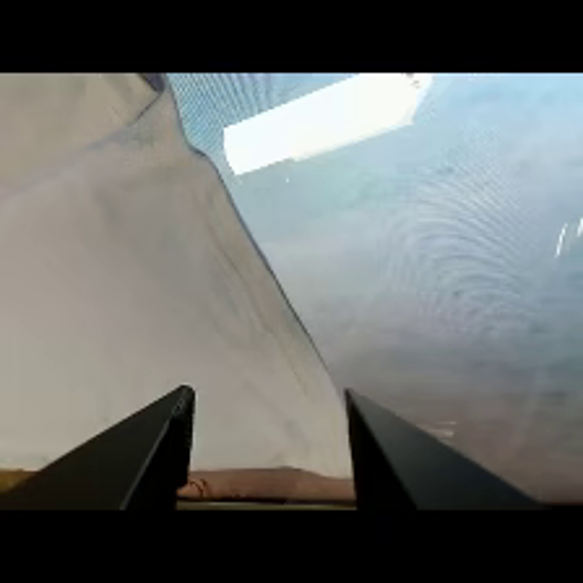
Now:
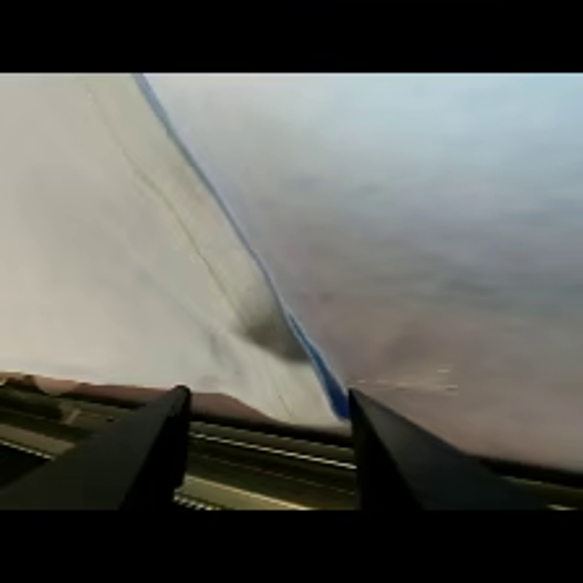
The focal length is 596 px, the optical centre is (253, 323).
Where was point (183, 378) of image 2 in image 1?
[254, 461]
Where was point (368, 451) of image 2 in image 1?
on the gripper
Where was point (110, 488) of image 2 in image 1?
on the gripper
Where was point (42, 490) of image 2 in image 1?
on the gripper
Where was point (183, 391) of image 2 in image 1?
on the gripper
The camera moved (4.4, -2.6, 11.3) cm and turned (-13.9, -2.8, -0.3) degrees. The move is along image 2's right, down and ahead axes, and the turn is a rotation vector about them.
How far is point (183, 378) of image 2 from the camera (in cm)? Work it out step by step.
In image 1: (254, 461)
Lens distortion: small
Corrected for the turn = (254, 461) rotated by (13.9, 2.8, 0.3) degrees = (283, 314)
Disparity in x = 283 - 183 = 100 px
Pixels from centre = 283 - 253 = 30 px
Depth = (focal length * move right - pixels from centre * move ahead) / disparity = (596 * 4.4 - 30 * 11.3) / 100 = (2622.4 - 339) / 100 = 2283.4 / 100 = 22.8 cm
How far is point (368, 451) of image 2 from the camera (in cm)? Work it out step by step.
In image 1: it moves with the camera, so can't triangulate
Estimated depth ≈ 14.3 cm
